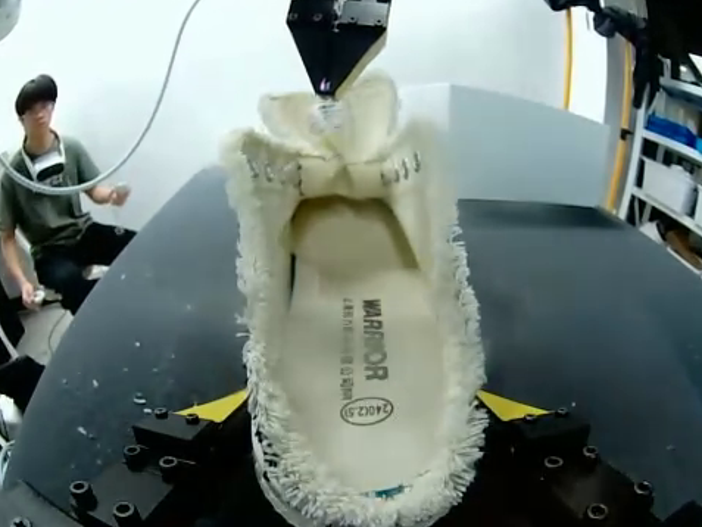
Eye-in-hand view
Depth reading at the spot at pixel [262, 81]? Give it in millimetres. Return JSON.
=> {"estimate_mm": 1244}
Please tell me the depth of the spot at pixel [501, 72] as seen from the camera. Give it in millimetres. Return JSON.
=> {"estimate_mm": 1331}
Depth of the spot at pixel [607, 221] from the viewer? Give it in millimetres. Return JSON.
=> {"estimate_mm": 333}
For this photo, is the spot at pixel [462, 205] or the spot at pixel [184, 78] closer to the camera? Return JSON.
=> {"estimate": "spot at pixel [462, 205]"}
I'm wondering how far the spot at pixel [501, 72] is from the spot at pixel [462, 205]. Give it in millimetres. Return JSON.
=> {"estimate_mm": 1556}
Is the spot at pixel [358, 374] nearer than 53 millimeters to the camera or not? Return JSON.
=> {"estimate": false}
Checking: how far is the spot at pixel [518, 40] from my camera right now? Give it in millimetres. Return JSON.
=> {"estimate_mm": 1228}
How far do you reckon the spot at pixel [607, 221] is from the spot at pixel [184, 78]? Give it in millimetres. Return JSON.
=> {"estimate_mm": 1660}
